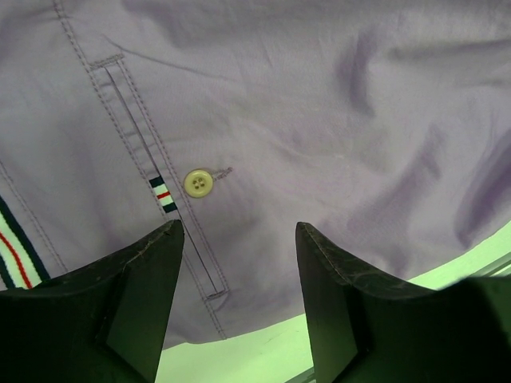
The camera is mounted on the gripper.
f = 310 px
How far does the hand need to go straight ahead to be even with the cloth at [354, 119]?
In the pointing direction, the distance still to close between the jaws and the cloth is 2.2 inches.

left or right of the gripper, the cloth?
To grasp the cloth, the jaws have to slide right.

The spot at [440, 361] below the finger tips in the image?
Yes.

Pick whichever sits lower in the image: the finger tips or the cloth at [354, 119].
In the image, the finger tips appear lower than the cloth at [354, 119].

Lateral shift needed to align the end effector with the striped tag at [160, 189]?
Lining my fingers up with the striped tag at [160, 189] takes a sideways move of 1.5 inches to the left.

